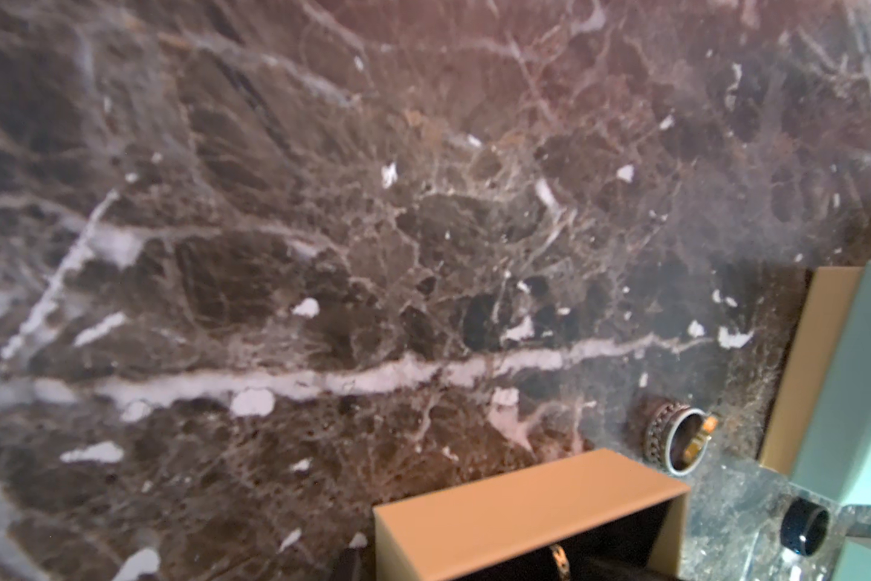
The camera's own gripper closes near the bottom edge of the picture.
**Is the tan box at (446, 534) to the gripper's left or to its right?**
right

